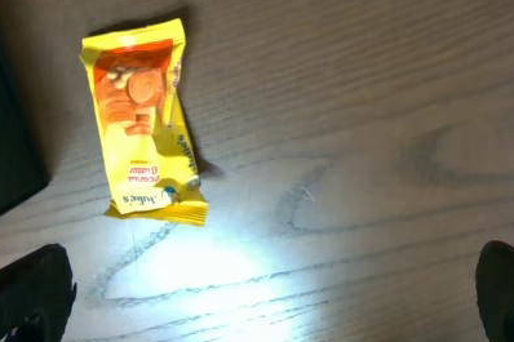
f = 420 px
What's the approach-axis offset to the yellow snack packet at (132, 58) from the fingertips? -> 16.1 centimeters
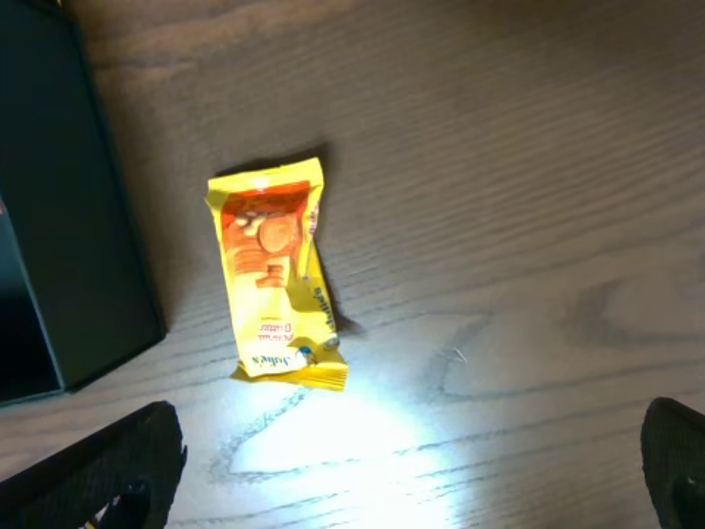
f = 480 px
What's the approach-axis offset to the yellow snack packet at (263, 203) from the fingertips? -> 16.1 centimeters
